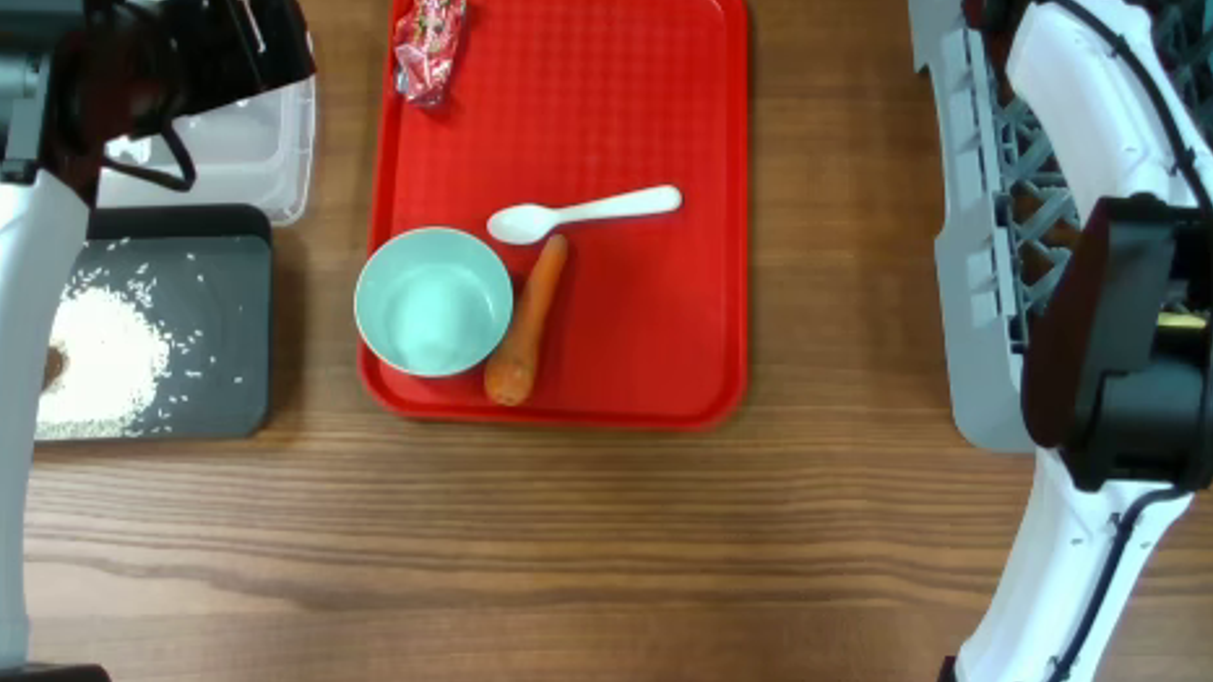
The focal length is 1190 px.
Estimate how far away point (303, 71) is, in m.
0.622
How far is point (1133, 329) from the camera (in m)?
0.524
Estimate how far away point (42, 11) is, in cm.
48.3
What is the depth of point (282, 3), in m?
0.612
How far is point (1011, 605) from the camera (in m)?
0.647
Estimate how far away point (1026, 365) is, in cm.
59.3
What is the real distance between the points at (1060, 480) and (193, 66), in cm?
47.1
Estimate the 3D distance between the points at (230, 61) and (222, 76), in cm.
0.9
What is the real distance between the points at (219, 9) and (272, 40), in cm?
3.2
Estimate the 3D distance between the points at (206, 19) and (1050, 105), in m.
0.445
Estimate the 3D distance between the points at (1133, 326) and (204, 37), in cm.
46.2
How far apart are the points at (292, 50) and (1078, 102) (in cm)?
40.3
